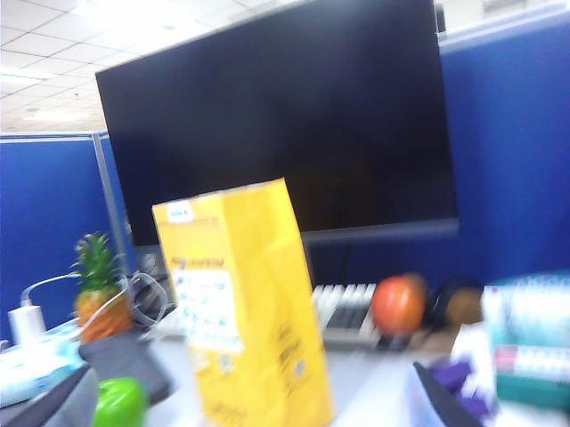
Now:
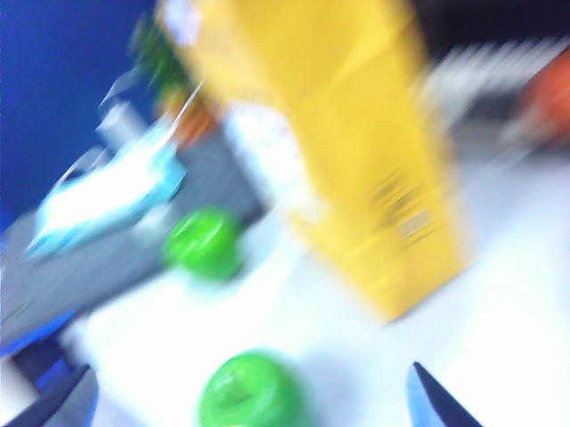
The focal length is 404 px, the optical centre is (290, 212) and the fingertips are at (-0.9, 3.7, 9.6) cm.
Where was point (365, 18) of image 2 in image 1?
[284, 223]
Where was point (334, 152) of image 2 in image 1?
[256, 297]
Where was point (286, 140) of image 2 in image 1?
[224, 290]
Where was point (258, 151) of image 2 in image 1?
[195, 310]
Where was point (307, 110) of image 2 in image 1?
[246, 267]
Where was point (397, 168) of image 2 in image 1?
[291, 319]
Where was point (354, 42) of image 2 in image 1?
[277, 234]
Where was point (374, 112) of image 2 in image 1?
[282, 279]
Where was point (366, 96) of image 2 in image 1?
[279, 268]
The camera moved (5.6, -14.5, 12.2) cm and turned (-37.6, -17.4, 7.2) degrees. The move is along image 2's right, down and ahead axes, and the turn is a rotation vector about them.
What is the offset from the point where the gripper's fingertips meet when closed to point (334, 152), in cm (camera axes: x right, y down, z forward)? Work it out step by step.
In image 1: (256, 297)
Lens distortion: small
With the camera's turn undone = (256, 297) rotated by (37.6, 17.4, -7.2) degrees = (381, 10)
Disparity in y = 10 - 152 = -142 px
Pixels from centre = 10 - 212 = -202 px
Depth = (focal length * move down - pixels from centre * move ahead) / disparity = (404 * (-14.5) - (-202) * 12.2) / (-142) = (-5858 - (-2464.4)) / (-142) = -3393.6 / (-142) = 23.9 cm
Right of the camera = (x - centre x) * depth / focal length = (334 - 290) * 23.9 / 404 = 2.6 cm
Down from the camera = (y - centre y) * depth / focal length = (152 - 212) * 23.9 / 404 = -3.5 cm
Offset = (right, down, depth) - fingertips = (2.6, -3.5, 23.9) - (-0.9, 3.7, 9.6) = (3.5, -7.2, 14.3) cm
Would closing now pinch that exact spot? no
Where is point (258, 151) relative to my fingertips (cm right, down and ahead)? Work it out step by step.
In image 1: (195, 310)
Lens distortion: small
With the camera's turn undone = (195, 310) rotated by (37.6, 17.4, -7.2) degrees = (317, 36)
Disparity in y = 36 - 151 = -115 px
Pixels from centre = 36 - 212 = -176 px
Depth = (focal length * move down - pixels from centre * move ahead) / disparity = (404 * (-14.5) - (-176) * 12.2) / (-115) = (-5858 - (-2147.2)) / (-115) = -3710.8 / (-115) = 32.3 cm
Right of the camera = (x - centre x) * depth / focal length = (258 - 290) * 32.3 / 404 = -2.6 cm
Down from the camera = (y - centre y) * depth / focal length = (151 - 212) * 32.3 / 404 = -4.9 cm
Offset = (right, down, depth) - fingertips = (-2.6, -4.9, 32.3) - (-0.9, 3.7, 9.6) = (-1.7, -8.6, 22.7) cm
Would closing now pinch that exact spot? no
